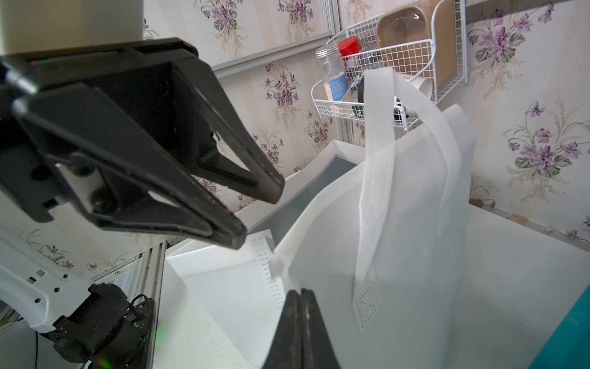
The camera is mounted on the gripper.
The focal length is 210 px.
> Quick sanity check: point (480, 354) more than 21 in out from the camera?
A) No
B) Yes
A)
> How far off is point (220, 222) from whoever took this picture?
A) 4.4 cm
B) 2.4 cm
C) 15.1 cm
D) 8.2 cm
D)
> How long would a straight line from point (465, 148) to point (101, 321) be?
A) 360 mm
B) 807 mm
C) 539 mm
C)
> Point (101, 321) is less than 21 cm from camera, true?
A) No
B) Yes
A)
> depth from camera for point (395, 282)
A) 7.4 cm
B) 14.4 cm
B)
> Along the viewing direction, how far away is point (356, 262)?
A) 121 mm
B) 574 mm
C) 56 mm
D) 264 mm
A)
